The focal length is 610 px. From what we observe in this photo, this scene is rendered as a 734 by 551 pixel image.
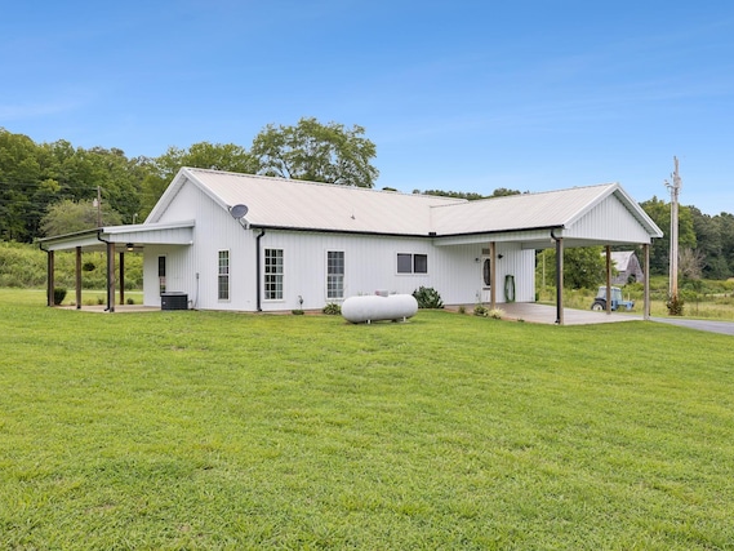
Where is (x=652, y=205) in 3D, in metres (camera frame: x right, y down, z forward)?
(37.30, -9.11, 78.91)

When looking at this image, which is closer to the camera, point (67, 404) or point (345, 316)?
point (67, 404)

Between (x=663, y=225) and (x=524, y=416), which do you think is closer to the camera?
(x=524, y=416)

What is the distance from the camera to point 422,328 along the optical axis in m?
15.3

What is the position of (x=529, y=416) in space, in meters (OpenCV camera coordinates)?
(1.89, 1.63, 7.02)

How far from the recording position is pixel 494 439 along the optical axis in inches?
238

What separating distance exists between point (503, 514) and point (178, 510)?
7.41 feet

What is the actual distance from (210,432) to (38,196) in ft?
216

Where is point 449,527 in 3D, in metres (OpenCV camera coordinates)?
(0.55, 1.68, 4.06)

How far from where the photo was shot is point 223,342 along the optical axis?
12023mm

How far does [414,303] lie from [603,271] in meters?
30.5

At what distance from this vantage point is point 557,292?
19.4 metres

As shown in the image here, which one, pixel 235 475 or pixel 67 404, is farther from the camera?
pixel 67 404

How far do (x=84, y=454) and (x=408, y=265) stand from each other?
18.2 metres

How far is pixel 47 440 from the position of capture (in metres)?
5.54

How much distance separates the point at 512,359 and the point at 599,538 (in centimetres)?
711

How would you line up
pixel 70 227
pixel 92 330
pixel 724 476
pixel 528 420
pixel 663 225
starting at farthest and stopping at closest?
pixel 663 225 > pixel 70 227 > pixel 92 330 > pixel 528 420 > pixel 724 476

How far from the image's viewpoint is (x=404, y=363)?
33.7 feet

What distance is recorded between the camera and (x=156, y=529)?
390 cm

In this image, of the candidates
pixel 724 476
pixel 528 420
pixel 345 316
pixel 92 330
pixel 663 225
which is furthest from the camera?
pixel 663 225

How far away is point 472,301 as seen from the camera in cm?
2470

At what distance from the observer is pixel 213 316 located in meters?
17.4

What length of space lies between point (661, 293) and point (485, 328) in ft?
122
